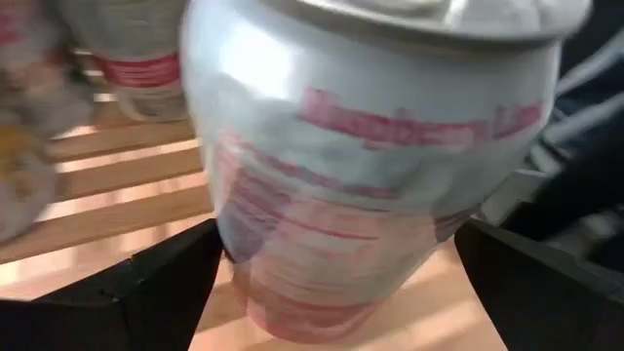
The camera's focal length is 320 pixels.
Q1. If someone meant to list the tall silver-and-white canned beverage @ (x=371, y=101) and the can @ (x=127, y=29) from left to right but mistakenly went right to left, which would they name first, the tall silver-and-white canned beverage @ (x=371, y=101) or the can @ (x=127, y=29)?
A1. The tall silver-and-white canned beverage.

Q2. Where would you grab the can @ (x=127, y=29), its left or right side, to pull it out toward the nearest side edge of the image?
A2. Left.

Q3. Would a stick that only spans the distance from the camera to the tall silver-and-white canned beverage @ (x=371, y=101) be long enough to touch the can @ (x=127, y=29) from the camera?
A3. No.

